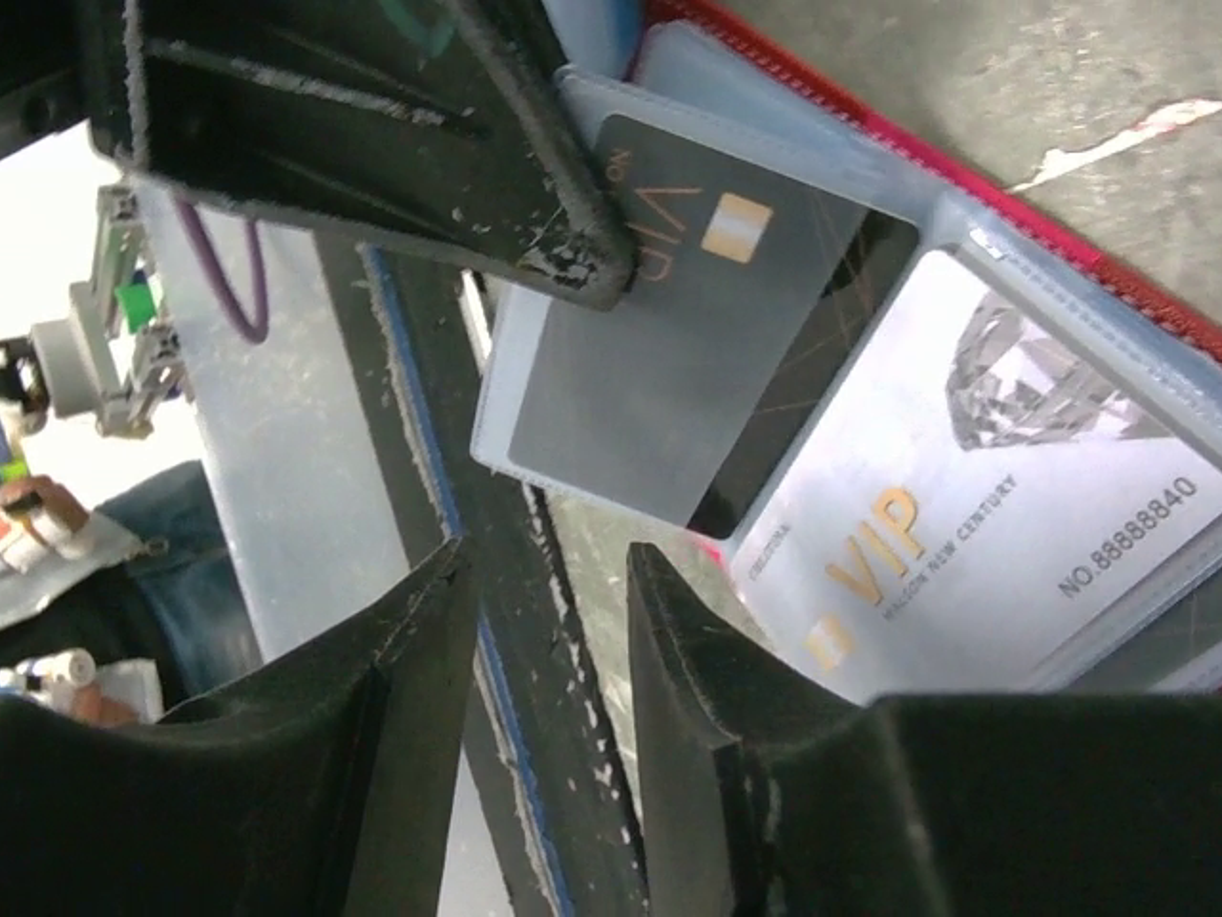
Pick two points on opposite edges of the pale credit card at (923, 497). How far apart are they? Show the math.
True size: about 5.4 cm
Endpoints: (820, 415), (1084, 624)
Size in pixels = sqrt((1084 - 820)^2 + (624 - 415)^2) = 337 px
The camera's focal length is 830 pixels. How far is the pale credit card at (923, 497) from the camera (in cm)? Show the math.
Depth = focal length * true size / size in pixels = 830 * 5.4 / 337 = 13.3 cm
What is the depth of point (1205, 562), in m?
0.106
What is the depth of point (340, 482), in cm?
41.9
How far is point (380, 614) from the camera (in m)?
0.105
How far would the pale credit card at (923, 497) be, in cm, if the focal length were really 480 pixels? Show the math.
Depth = focal length * true size / size in pixels = 480 * 5.4 / 337 = 7.7 cm
